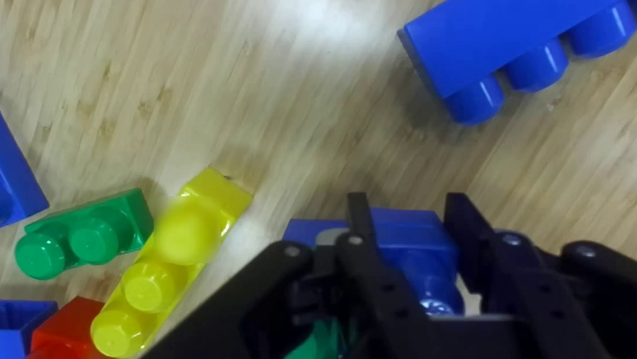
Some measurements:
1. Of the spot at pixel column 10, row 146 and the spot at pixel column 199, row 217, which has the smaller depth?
spot at pixel column 199, row 217
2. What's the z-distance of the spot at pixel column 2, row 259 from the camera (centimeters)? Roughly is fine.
27
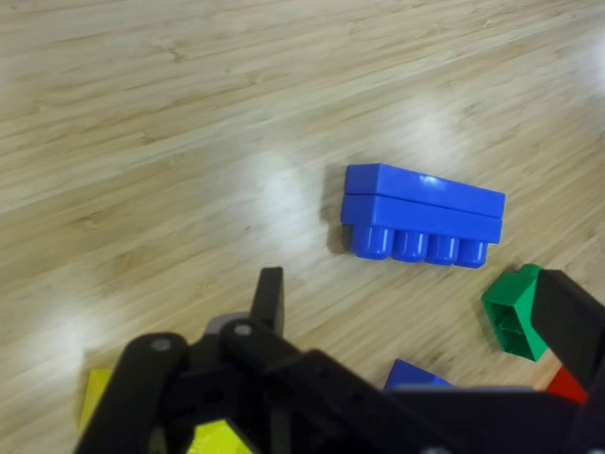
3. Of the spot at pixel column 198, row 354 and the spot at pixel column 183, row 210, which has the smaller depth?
spot at pixel column 198, row 354
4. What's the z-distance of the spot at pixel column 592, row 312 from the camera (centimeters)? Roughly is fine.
12
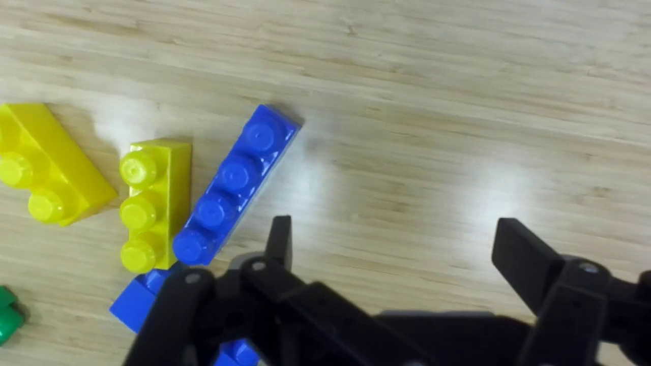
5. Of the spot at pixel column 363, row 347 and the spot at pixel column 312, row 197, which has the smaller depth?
spot at pixel column 363, row 347
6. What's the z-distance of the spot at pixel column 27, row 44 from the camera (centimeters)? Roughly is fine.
30
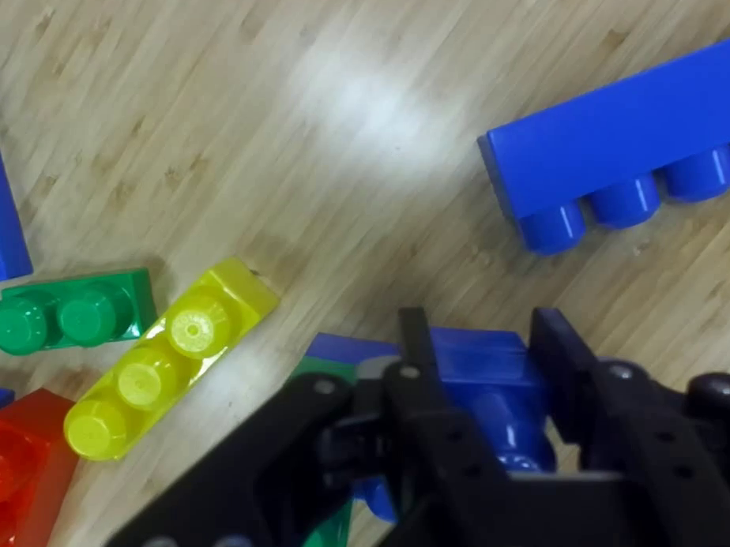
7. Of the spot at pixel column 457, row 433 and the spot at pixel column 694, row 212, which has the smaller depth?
spot at pixel column 457, row 433
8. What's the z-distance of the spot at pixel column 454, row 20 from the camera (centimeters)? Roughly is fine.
25
